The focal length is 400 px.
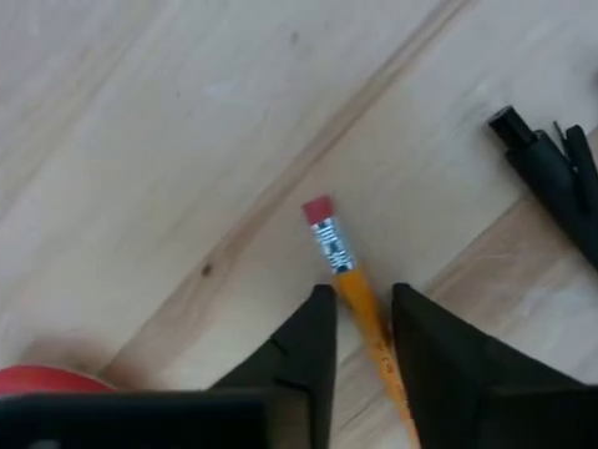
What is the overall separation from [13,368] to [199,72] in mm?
79

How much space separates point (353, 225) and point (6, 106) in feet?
0.236

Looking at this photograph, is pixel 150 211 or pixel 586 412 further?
pixel 150 211

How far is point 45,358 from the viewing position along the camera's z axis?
0.313 feet

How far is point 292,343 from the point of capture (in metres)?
0.071

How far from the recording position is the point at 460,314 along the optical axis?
8.4 centimetres

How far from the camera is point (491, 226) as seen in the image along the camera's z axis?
0.079m

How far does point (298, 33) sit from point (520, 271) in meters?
0.064

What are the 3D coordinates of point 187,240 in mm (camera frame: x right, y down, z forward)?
(-23, 3, 85)

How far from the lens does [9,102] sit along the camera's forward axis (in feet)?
0.268

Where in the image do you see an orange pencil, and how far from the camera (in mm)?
(351, 281), 84 mm

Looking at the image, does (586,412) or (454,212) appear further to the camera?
(454,212)

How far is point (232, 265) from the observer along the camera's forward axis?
86 mm

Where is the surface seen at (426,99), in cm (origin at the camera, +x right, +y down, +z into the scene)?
(2.4, -2.3, 7.4)

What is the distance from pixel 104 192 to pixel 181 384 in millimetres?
46

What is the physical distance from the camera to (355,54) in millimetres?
73

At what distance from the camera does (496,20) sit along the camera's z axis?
7.0 cm
